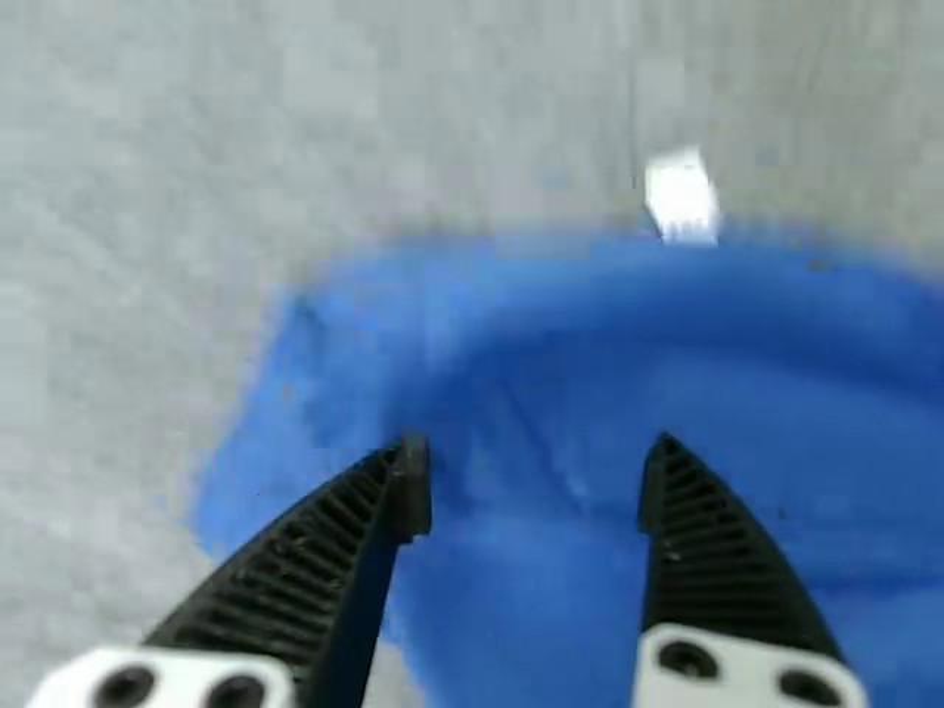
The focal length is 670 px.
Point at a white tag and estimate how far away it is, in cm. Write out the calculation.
Position in the image: (680, 196)
Edge pixels: (649, 211), (714, 189)
Span in the image = √((714 - 649)² + (211 - 189)²) = 69 px
True span ≈ 1.7 cm
Distance = focal length × true span / span in the image = 670 × 1.7 / 69 = 16.5 cm
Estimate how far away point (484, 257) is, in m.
0.16
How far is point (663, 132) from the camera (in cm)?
16.5
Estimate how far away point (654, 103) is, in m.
0.17
